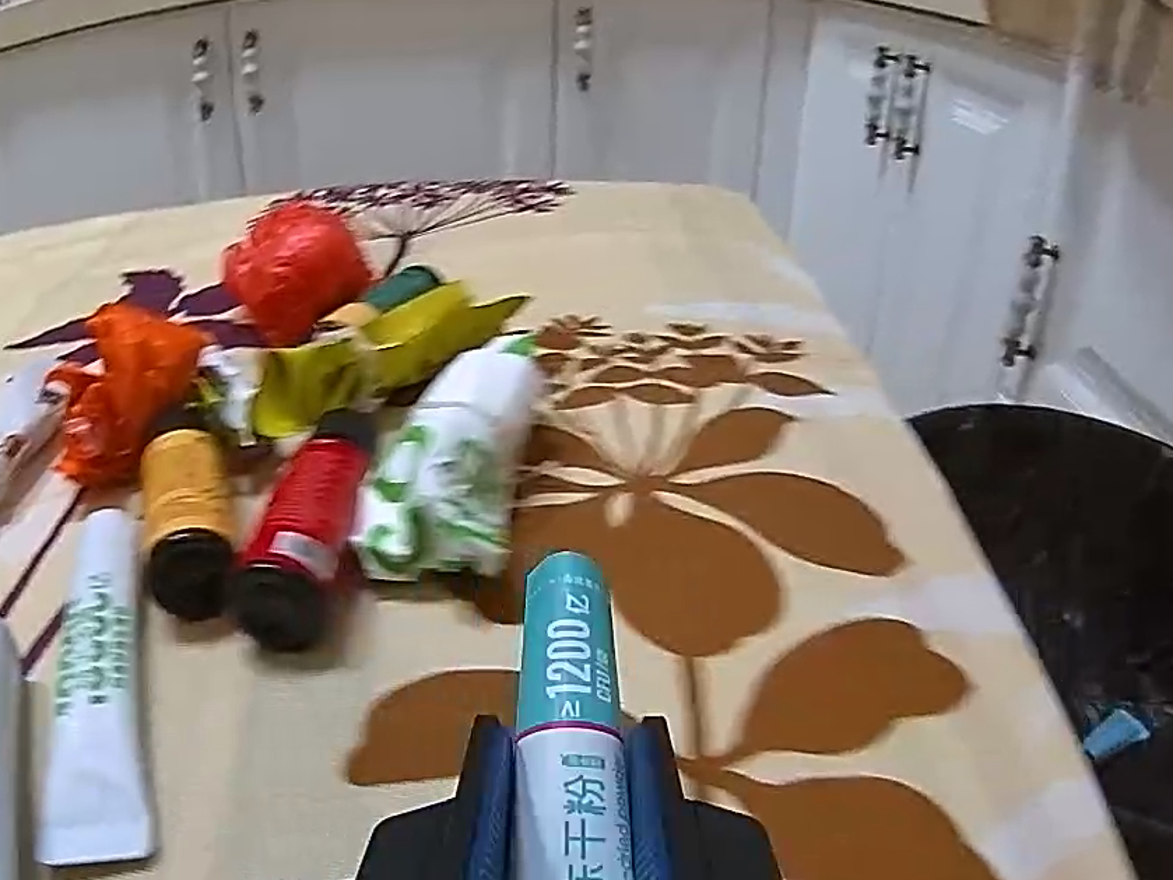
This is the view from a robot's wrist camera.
Operator: If you swept your eyes up from the bottom edge of the picture, which of the rolled packet @ (452, 470) or the tube would you come to first?
(A) the rolled packet
(B) the tube
Robot: B
Operator: To carry something from the tube over to the rolled packet @ (452, 470), which direction in the camera image does the arm travel, left or right?
(A) right
(B) left
Robot: A
Operator: In which direction, leftward or rightward from the camera, would a sideways sweep of the tube bring it into contact with the teal sachet @ (571, 736)?
(A) leftward
(B) rightward
Robot: B
